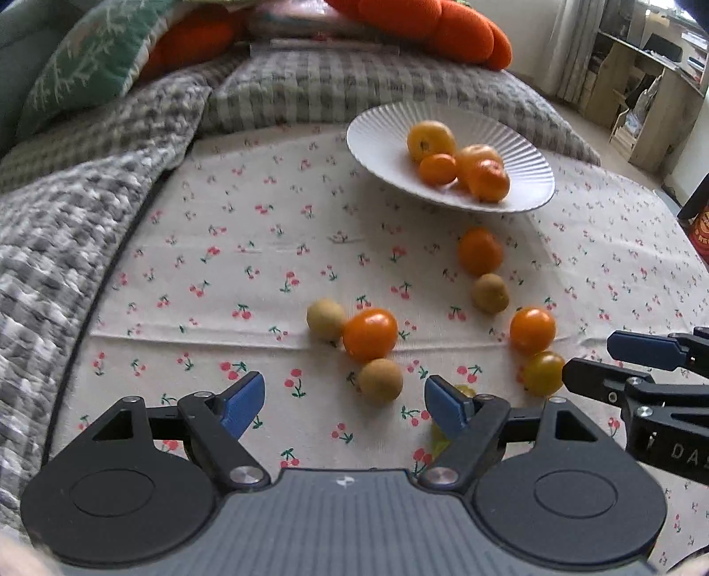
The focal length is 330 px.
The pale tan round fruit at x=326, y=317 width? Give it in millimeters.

About 25 mm

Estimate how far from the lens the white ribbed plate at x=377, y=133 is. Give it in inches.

About 12.4 in

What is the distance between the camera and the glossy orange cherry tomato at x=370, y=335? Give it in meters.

About 0.189 m

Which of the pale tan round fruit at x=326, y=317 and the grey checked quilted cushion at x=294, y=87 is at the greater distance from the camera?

The grey checked quilted cushion

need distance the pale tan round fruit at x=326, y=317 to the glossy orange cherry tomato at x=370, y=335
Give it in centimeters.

About 3.1 cm

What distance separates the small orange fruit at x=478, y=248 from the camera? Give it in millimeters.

About 229 mm

